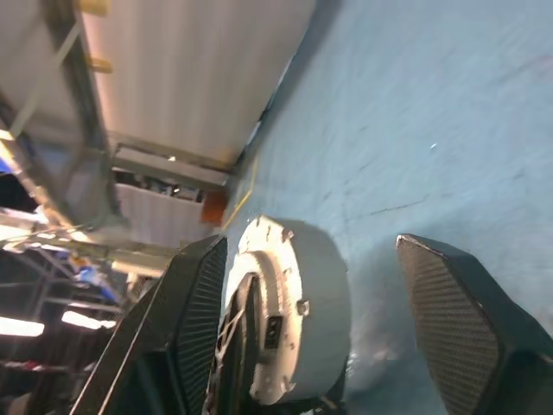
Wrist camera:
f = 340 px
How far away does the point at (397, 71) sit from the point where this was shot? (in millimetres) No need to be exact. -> approximately 252 mm
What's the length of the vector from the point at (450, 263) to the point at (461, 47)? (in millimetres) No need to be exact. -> approximately 168 mm
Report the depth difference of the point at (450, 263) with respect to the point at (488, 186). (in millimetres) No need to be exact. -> approximately -76 mm
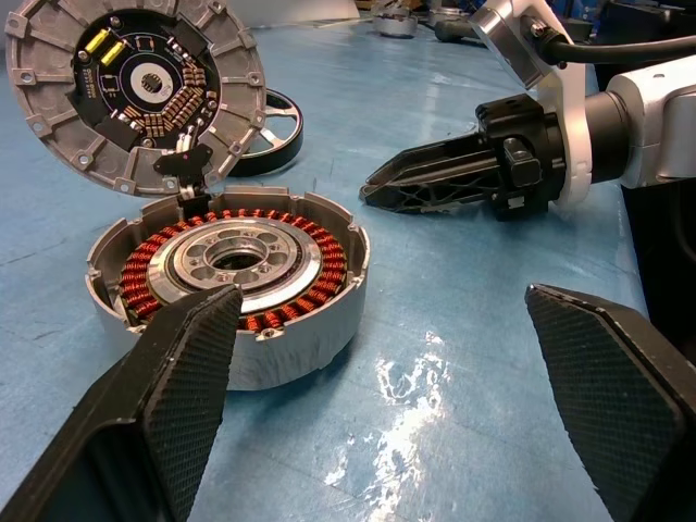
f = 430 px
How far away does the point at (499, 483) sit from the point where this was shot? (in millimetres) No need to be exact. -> approximately 122 mm
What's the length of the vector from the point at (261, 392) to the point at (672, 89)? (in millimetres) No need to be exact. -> approximately 221 mm
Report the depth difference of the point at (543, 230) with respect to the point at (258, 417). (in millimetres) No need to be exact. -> approximately 109 mm
